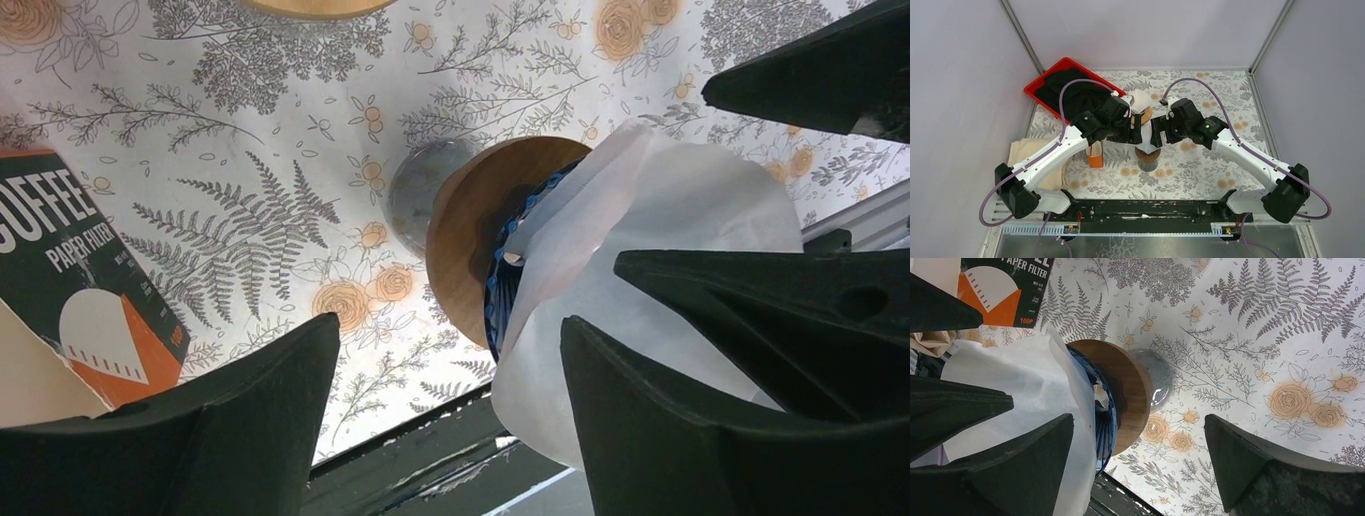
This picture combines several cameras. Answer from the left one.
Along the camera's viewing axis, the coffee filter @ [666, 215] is 0.136 m out.
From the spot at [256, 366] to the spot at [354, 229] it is 0.228 m.
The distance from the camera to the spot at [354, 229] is 0.318 m.
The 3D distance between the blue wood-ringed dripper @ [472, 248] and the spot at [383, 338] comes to 0.178 m.
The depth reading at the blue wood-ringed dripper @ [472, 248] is 0.194 m.
